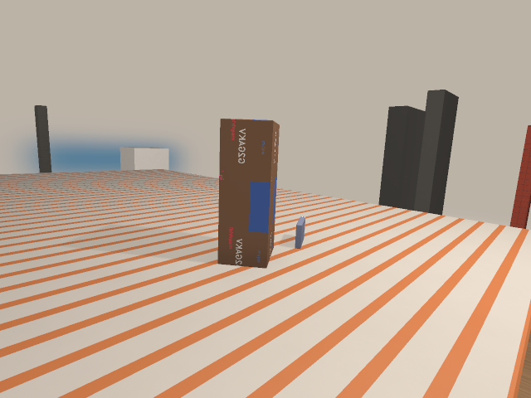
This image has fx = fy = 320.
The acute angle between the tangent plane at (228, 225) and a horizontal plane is 90°.
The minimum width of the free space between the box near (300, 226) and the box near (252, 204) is 3 cm.
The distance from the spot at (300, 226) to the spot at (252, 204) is 12 cm.
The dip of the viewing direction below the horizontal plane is 10°.
